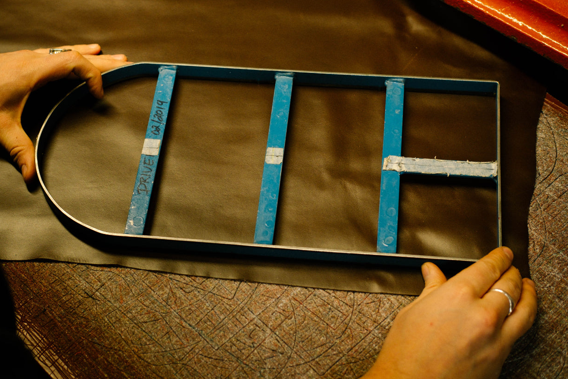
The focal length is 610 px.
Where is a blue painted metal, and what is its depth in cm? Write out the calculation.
Location: (298, 79)
Opposite edges: (39, 166), (498, 153)
Span in pixels = √((498 − 39)² + (166 − 153)²) = 459 px
True span ≈ 42.5 cm
Depth = focal length × true span / span in pixels = 610 × 42.5 / 459 = 56.5 cm
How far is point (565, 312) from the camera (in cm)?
50.0
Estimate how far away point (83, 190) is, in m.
0.562
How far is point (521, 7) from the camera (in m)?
0.554
